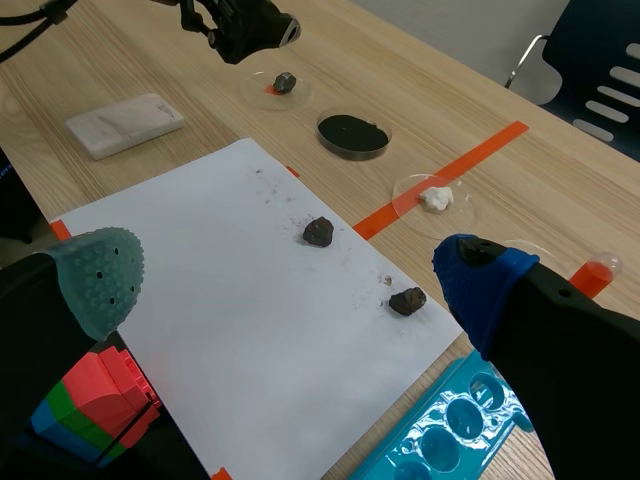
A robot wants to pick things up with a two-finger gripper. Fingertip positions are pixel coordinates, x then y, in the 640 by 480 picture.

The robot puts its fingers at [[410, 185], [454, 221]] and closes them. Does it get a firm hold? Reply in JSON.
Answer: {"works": true}

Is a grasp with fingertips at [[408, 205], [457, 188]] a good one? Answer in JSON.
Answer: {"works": true}

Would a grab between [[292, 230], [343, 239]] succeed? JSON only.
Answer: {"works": true}

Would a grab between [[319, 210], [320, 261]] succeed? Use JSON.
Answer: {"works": true}

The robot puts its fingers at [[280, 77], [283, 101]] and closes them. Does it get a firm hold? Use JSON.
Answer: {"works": true}

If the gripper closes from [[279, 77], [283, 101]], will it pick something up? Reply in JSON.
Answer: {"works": true}

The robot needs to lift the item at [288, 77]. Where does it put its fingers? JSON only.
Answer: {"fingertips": [[272, 78], [301, 93]]}

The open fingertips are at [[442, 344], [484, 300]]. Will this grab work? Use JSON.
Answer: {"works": false, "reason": "misses"}

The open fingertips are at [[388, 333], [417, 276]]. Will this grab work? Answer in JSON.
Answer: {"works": true}

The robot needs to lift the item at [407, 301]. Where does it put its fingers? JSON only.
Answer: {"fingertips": [[400, 324], [410, 285]]}

